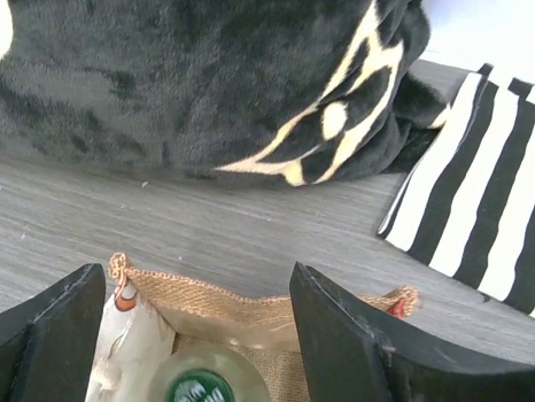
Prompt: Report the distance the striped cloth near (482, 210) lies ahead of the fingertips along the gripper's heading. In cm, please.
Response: 15.2 centimetres ahead.

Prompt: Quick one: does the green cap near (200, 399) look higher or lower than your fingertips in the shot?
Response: The green cap near (200, 399) is lower in the shot.

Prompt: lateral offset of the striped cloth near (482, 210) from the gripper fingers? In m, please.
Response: 0.225 metres to the right to line up with the striped cloth near (482, 210).

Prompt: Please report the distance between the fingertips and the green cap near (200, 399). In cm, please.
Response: Close to 5.0 centimetres.

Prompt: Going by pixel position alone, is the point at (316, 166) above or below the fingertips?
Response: In the frame, the point at (316, 166) is above the fingertips.

